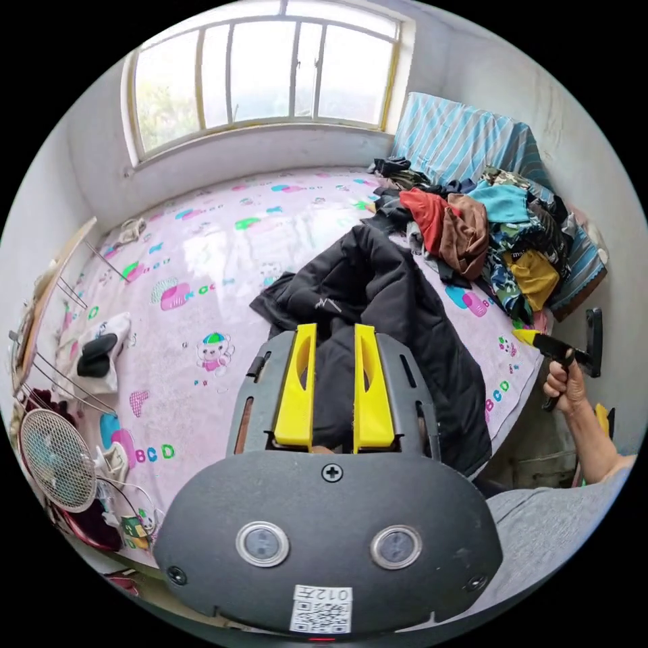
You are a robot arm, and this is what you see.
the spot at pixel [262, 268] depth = 54.8 centimeters
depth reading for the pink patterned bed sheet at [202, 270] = 53.1 centimeters
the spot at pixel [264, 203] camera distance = 79.0 centimeters
